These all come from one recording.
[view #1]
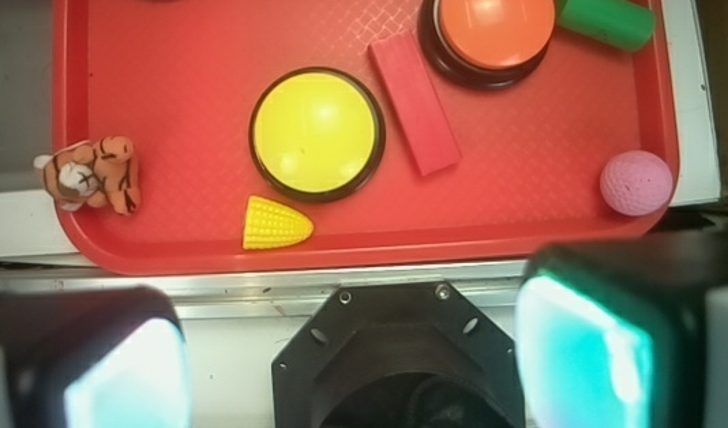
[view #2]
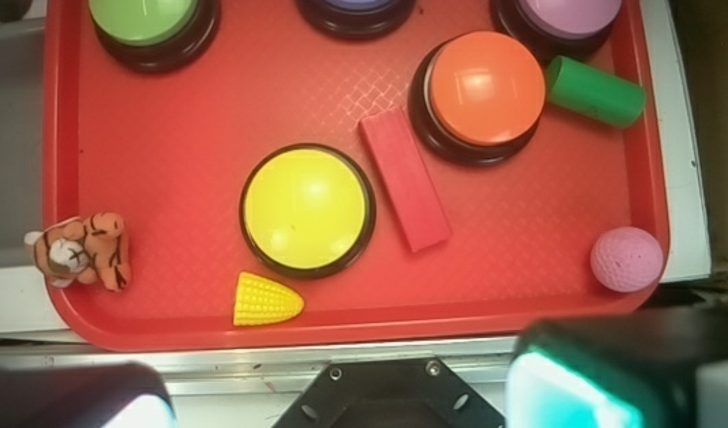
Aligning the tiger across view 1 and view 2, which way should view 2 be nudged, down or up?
up
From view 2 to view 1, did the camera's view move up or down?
down
